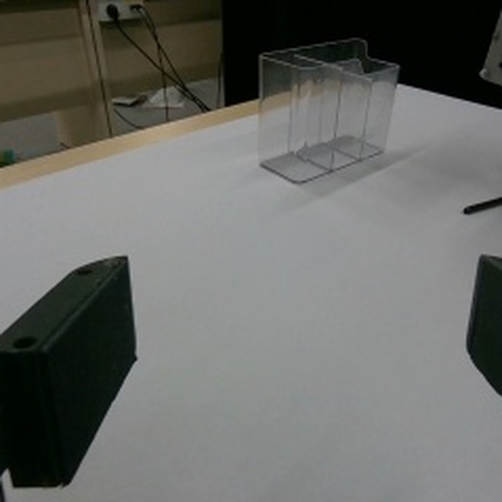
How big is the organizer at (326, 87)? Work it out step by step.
True size: about 12.2 cm
Edge pixels: (328, 43), (328, 171)
Size in pixels = 171 - 43 = 128 px
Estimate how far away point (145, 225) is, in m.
0.351
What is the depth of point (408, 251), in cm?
32.8
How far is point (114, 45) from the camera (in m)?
1.488
